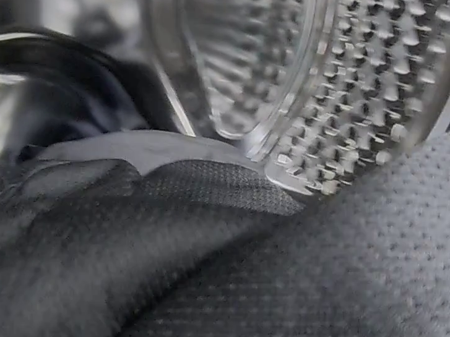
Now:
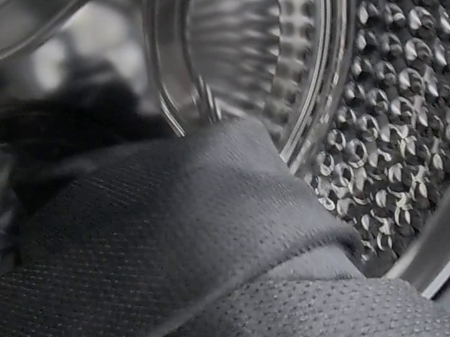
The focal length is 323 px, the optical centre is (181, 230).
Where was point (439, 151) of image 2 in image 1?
[405, 121]
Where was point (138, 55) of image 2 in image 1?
[136, 12]
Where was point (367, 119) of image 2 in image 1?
[343, 94]
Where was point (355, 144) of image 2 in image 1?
[329, 117]
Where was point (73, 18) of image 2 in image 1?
out of view
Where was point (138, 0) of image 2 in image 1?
out of view
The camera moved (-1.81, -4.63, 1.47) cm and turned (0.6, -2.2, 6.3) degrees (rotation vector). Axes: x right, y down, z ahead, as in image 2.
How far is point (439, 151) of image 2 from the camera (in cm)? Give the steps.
Match in image 1: (405, 121)
Lens distortion: too large to triangulate
Estimated depth ≈ 20.7 cm
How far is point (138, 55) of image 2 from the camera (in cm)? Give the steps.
Match in image 1: (136, 12)
Lens distortion: too large to triangulate
Estimated depth ≈ 21.4 cm
